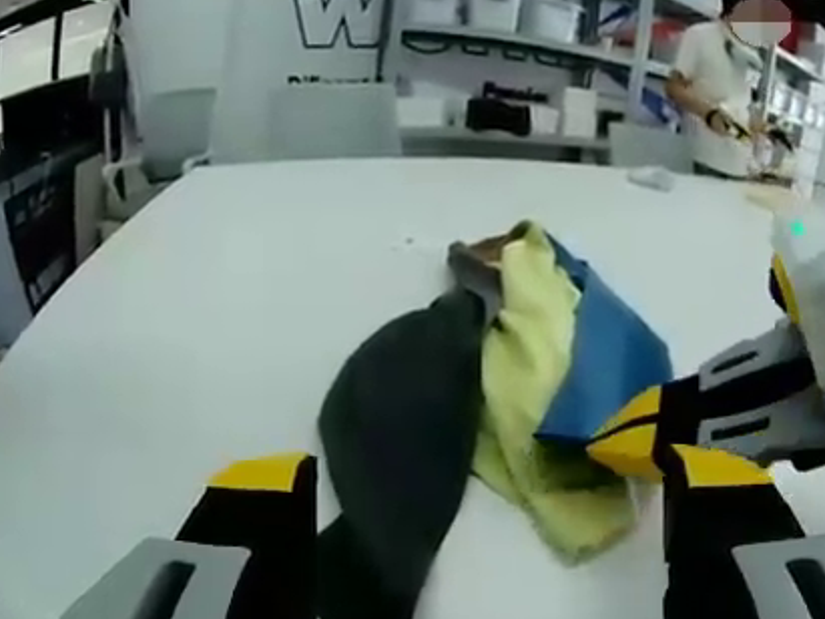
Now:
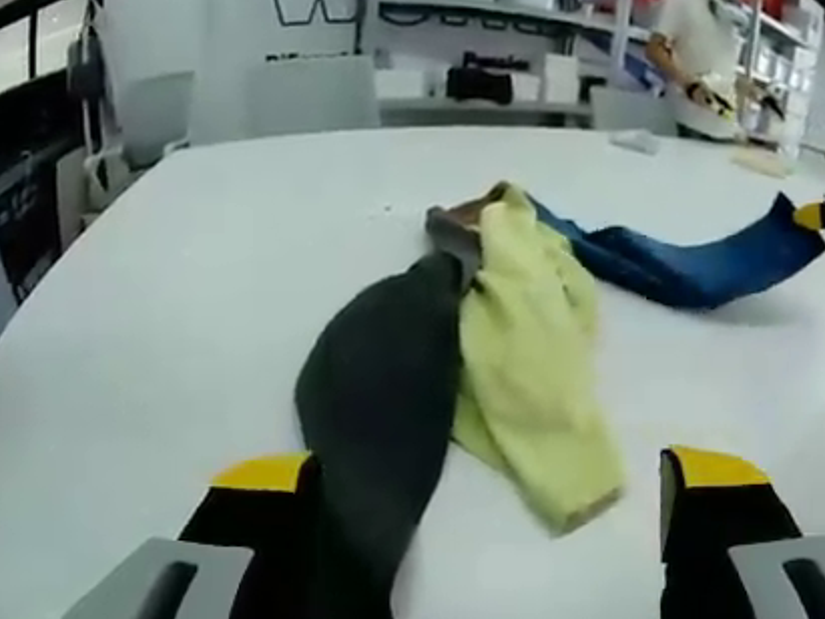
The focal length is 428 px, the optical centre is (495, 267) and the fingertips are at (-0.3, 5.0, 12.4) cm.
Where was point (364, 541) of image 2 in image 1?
[382, 562]
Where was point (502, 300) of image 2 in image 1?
[523, 339]
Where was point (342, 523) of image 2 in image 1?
[362, 548]
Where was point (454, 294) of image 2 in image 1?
[476, 332]
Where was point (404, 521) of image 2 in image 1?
[422, 548]
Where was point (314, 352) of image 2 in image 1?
[336, 384]
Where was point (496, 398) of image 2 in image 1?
[515, 436]
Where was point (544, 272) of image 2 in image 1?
[562, 313]
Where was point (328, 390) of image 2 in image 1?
[351, 422]
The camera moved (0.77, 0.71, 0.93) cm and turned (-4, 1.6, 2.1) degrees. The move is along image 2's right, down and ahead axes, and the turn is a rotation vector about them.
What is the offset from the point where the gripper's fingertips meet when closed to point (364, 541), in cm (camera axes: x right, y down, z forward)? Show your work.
In image 1: (382, 562)
Lens distortion: too large to triangulate
Estimated depth ≈ 14.8 cm
Right of the camera ≈ -5.6 cm
Down from the camera ≈ 11.6 cm
From the fingertips = (right, down, depth) - fingertips = (-5.6, 11.6, 14.8) - (-0.3, 5.0, 12.4) = (-5.3, 6.6, 2.4) cm
Would closing now pinch that exact spot? no
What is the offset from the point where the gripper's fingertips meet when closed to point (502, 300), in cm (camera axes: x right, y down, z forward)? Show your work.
In image 1: (523, 339)
Lens distortion: small
With the camera's turn undone = (523, 339) rotated by (4, -1.6, -2.1) degrees = (513, 308)
Disparity in x = 513 - 502 = 11 px
Pixels from centre = 513 - 495 = 18 px
Depth = (focal length * move right - pixels from centre * move ahead) / disparity = (428 * 0.77 - 18 * 0.93) / 11 = (329.56 - 16.74) / 11 = 312.82 / 11 = 28.4 cm
Right of the camera = (x - centre x) * depth / focal length = (502 - 495) * 28.4 / 428 = 0.5 cm
Down from the camera = (y - centre y) * depth / focal length = (300 - 267) * 28.4 / 428 = 2.2 cm
From the fingertips = (right, down, depth) - fingertips = (0.5, 2.2, 28.4) - (-0.3, 5.0, 12.4) = (0.8, -2.8, 16.0) cm
Would closing now pinch that exact spot? no
